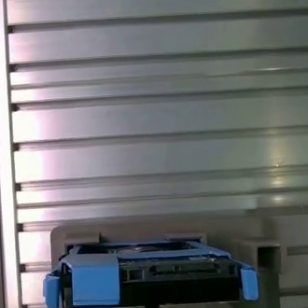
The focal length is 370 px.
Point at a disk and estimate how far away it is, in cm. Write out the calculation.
Pixel: (150, 278)
Opposite edges: (44, 278), (256, 271)
Size in pixels = √((256 - 44)² + (278 - 271)²) = 212 px
True size ≈ 11.4 cm
Depth = focal length × true size / size in pixels = 370 × 11.4 / 212 = 19.9 cm
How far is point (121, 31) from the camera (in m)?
0.37
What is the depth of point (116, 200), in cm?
36.4
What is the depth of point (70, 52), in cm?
36.8
